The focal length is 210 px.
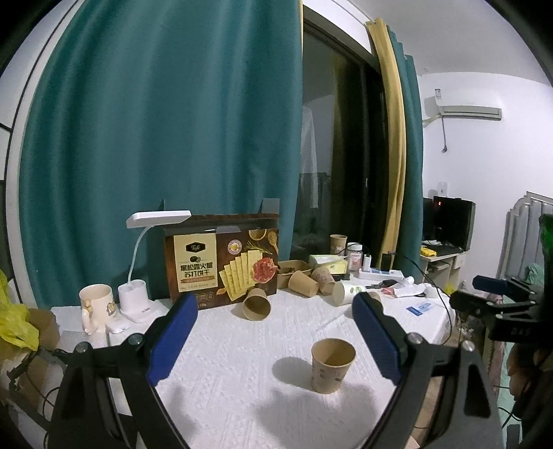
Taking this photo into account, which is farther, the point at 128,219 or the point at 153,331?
the point at 128,219

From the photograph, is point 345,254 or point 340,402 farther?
point 345,254

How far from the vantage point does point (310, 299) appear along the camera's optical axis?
0.631 metres

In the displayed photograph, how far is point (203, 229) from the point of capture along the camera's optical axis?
1.683ft

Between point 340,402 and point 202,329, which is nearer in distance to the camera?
point 340,402

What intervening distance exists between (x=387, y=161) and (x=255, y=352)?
4.158ft

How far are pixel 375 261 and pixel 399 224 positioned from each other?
0.916ft

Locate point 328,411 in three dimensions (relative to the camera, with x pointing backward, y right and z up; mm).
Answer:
(-242, 88, -279)

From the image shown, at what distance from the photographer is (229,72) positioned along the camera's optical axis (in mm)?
536

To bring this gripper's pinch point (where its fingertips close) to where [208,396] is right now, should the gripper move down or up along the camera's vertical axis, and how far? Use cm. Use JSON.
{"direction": "down", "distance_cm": 22.9}

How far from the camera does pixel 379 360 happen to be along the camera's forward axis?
72 mm

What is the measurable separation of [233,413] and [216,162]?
630mm

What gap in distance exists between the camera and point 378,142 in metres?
1.181

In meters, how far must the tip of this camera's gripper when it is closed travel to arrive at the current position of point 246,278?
0.487

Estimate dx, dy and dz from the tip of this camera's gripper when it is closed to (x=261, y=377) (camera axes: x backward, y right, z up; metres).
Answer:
(-0.194, -0.021, -0.223)

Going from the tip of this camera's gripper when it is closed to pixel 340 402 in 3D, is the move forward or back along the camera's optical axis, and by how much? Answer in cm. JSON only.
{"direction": "forward", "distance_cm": 12.9}

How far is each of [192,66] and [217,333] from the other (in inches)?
29.65

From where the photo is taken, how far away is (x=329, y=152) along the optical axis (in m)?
1.453

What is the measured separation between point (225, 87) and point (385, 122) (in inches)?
42.65

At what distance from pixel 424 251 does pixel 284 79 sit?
131.1 cm

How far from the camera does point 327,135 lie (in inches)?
55.80

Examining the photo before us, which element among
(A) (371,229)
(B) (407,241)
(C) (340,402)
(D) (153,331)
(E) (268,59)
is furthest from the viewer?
(A) (371,229)

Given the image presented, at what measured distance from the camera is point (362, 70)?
1.081m

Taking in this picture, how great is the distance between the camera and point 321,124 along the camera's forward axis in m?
1.376

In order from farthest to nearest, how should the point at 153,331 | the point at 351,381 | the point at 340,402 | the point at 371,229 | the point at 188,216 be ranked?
the point at 371,229 → the point at 188,216 → the point at 351,381 → the point at 340,402 → the point at 153,331

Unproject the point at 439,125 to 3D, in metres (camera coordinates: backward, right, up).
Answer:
(-1.534, 1.804, 1.195)

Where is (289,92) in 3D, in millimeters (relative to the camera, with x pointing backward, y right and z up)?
(-588, 54, 475)
